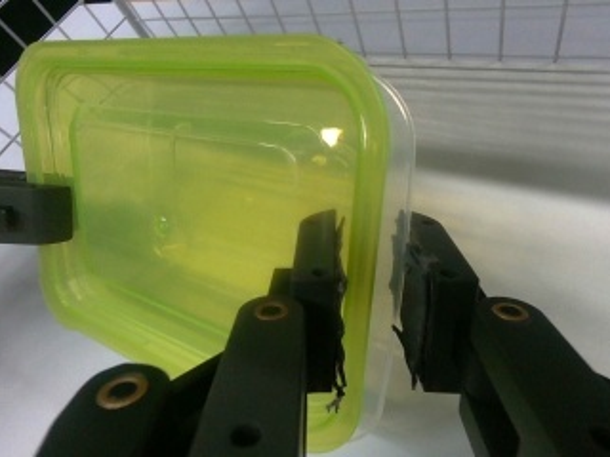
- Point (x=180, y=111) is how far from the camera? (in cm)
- 15.6 centimeters
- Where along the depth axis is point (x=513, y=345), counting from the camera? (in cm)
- 6.1 centimeters
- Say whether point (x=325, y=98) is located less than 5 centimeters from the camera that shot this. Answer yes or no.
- no
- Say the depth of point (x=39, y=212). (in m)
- 0.172 meters
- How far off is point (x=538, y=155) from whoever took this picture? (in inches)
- 6.6 inches
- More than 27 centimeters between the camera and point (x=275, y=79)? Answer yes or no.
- no
